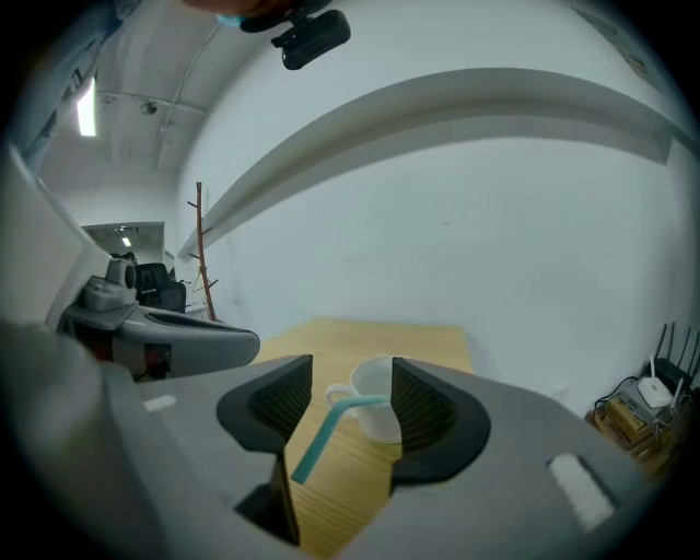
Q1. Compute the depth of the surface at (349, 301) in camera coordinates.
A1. roughly 24.5 in

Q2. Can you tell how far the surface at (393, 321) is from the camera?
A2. roughly 21.5 in

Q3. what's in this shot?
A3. A fisheye view past two black-tipped gripper fingers of a white mug and a bent teal straw-like tube at a light wooden table, with a white wall behind.

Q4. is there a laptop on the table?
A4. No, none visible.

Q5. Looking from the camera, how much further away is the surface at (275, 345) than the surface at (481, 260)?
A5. roughly 3.4 in

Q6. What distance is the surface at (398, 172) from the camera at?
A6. roughly 18.5 in

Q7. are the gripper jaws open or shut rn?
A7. The jaws are open.

